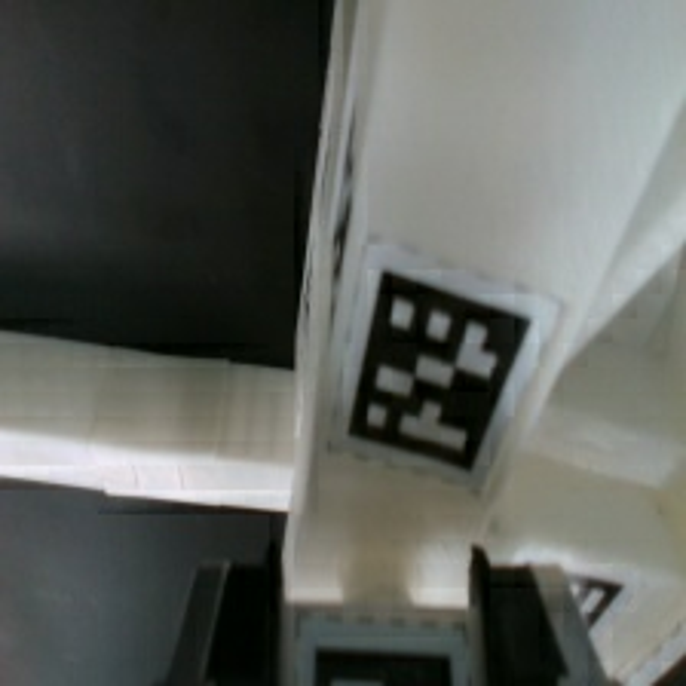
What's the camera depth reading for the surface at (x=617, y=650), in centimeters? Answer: About 10.1cm
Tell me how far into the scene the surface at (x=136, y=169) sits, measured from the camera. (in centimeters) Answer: About 18.2cm
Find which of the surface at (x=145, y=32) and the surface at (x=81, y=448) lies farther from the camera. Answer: The surface at (x=81, y=448)
